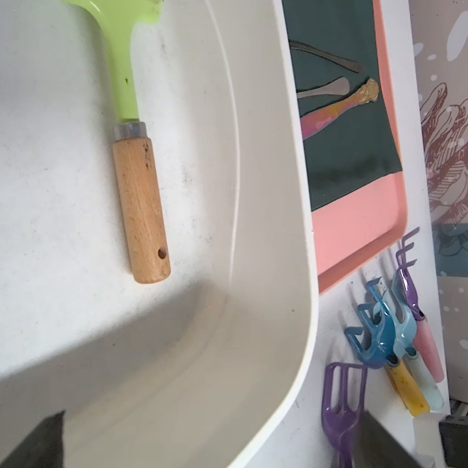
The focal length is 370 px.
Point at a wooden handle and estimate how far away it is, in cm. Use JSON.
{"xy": [133, 150], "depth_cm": 20.6}
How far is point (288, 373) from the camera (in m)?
0.210
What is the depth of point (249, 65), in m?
0.226
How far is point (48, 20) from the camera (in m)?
0.201
